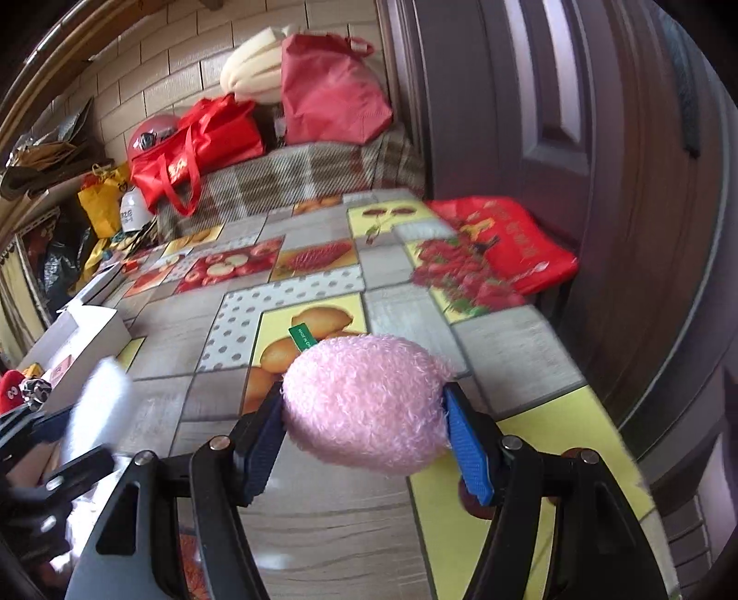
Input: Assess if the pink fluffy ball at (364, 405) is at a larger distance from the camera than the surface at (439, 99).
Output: nope
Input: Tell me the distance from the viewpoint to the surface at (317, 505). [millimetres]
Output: 120
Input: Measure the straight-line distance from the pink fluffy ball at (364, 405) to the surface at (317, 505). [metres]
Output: 0.074
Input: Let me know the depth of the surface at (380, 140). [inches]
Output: 21.4
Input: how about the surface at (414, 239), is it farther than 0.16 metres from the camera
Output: yep
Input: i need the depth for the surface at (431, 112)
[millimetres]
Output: 523
